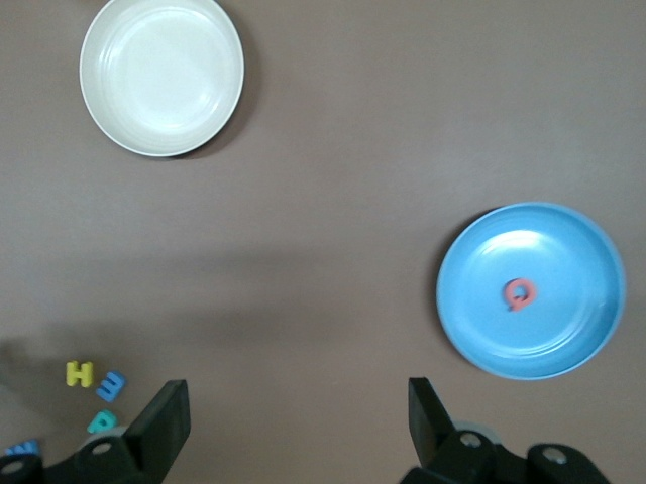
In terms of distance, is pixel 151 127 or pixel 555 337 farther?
pixel 151 127

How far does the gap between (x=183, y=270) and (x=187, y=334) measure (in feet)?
0.266

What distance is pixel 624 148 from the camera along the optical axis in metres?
0.432

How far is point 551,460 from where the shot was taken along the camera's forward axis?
94mm

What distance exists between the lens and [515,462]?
0.103 meters

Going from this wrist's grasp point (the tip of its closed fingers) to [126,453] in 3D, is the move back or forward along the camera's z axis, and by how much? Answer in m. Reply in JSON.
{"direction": "back", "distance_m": 0.061}

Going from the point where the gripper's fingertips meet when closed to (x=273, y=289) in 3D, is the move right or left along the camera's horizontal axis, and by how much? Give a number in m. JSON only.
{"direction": "left", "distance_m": 0.053}

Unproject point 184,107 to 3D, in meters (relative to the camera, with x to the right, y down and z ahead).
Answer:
(-0.171, -0.165, 0.470)

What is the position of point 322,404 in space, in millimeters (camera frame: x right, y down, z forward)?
(-3, 200, 483)

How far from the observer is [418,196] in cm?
45.6

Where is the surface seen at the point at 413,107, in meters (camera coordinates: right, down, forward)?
(0.102, -0.158, 0.450)

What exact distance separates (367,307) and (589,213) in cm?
27.4

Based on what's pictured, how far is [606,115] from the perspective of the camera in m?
0.432

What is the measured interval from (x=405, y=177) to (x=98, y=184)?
1.254ft

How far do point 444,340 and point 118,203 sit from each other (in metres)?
0.437

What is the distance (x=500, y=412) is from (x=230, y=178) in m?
0.429

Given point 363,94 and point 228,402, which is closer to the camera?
point 363,94

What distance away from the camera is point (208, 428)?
19.63 inches

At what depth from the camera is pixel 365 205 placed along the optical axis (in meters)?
0.462

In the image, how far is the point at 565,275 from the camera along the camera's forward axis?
0.439 meters

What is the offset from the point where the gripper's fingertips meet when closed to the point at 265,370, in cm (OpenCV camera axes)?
(-6.3, 9.9, 32.3)

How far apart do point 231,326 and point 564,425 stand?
1.365ft

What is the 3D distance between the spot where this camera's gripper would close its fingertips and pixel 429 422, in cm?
6.3

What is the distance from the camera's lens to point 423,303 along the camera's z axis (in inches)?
18.21
